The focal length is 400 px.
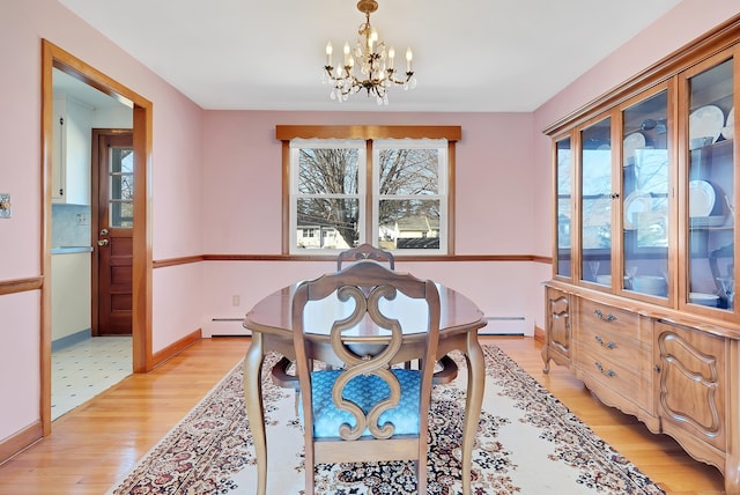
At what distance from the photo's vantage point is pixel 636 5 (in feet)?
7.52

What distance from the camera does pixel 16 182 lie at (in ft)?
6.53

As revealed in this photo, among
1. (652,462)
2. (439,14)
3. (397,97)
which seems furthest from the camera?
(397,97)

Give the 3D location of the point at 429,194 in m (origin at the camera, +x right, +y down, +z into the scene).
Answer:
(0.64, -0.56, 4.31)

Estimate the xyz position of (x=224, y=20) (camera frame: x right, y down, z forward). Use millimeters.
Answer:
(-887, -1389, 2463)

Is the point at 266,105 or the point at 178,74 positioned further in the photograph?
the point at 266,105

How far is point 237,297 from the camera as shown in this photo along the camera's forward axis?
4.22 meters

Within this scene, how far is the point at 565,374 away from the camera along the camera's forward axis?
3.09m

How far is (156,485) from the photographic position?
1.70 metres

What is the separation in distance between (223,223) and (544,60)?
3.29 m

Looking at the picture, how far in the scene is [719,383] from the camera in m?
1.61

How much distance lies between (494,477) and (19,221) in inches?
101

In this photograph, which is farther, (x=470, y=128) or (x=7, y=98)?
(x=470, y=128)

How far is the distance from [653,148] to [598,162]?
1.44 feet

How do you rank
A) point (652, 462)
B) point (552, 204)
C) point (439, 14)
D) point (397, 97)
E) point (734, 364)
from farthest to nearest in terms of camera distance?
point (397, 97)
point (552, 204)
point (439, 14)
point (652, 462)
point (734, 364)

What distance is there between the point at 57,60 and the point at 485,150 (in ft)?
11.7

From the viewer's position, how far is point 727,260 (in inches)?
67.1

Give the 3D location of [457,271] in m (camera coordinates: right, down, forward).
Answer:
(0.92, 0.25, 4.25)

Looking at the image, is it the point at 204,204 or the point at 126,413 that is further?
the point at 204,204

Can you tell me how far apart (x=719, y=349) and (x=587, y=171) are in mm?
1379

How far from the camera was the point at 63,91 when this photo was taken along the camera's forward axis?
3.77 m

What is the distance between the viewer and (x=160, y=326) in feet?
11.0

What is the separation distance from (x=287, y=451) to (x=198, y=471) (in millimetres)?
400
